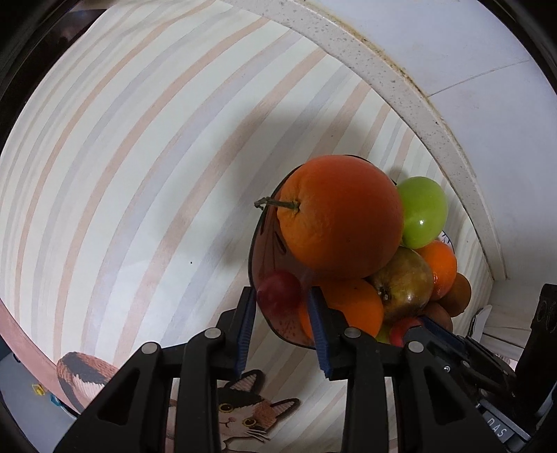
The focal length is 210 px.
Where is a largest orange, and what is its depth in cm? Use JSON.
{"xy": [341, 222], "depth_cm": 9.8}
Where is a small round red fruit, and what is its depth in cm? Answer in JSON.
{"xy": [279, 293], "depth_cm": 12.1}
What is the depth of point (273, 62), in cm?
15.6
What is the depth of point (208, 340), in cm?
7.0
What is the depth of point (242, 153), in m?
0.156
